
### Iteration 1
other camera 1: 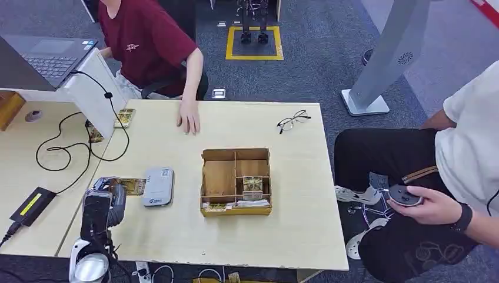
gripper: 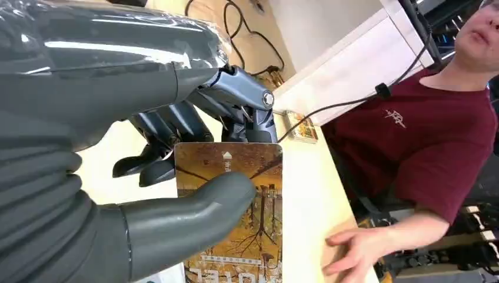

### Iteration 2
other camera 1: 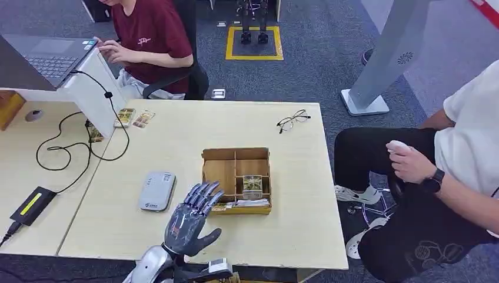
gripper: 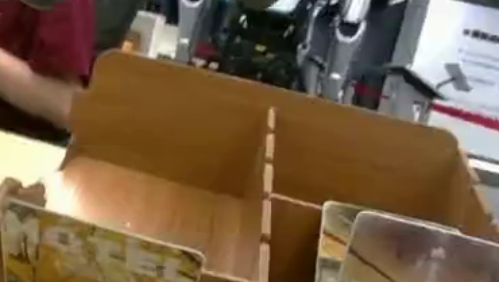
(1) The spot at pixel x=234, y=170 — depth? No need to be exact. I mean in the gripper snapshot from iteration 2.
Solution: 12 inches
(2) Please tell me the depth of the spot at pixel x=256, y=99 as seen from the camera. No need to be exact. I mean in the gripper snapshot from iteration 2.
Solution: 12 inches
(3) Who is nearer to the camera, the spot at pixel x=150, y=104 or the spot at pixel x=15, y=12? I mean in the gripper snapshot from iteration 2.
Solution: the spot at pixel x=150, y=104
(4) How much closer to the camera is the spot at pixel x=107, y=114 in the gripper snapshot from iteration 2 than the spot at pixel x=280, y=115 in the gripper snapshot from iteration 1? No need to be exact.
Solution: 8 inches
